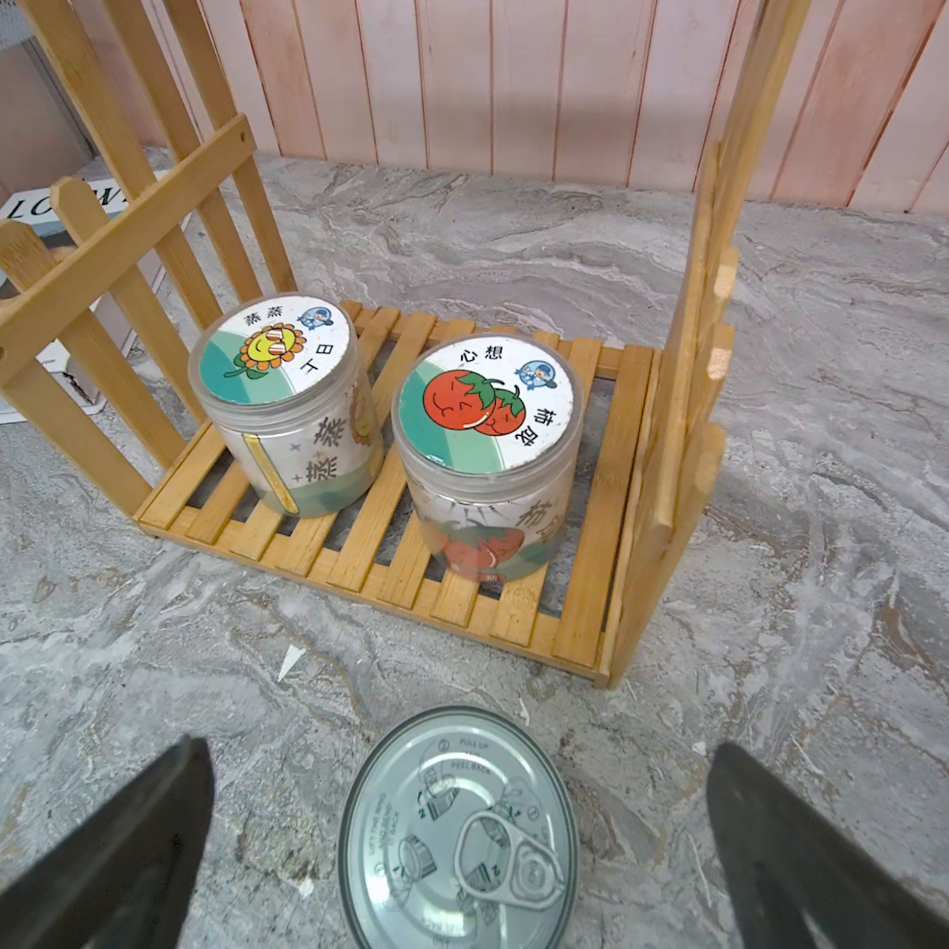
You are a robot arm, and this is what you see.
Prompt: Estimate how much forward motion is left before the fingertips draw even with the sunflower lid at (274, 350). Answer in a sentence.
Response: The gripper's remaining advance to be level with the sunflower lid at (274, 350) is 19.6 centimeters.

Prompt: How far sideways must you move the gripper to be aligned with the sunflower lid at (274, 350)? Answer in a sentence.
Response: I need to move sideways to line up with the sunflower lid at (274, 350), and the move is 9.3 centimeters to the left.

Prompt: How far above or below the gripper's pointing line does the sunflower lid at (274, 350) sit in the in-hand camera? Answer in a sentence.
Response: Relative to where the jaws point in the wrist view, the sunflower lid at (274, 350) is 1.9 centimeters up.

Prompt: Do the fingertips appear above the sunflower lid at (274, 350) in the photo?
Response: No.

